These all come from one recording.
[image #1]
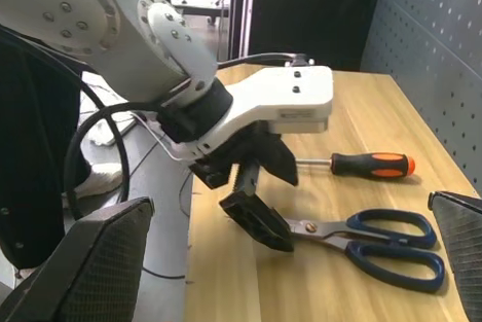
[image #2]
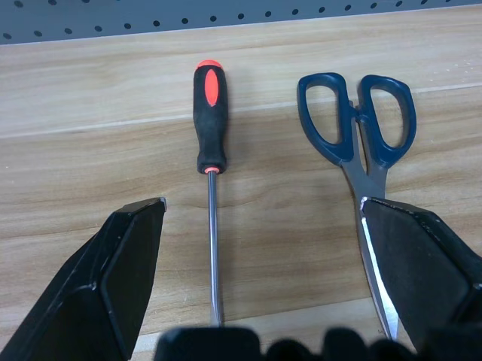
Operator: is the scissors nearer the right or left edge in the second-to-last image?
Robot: right
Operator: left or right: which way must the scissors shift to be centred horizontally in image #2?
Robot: left
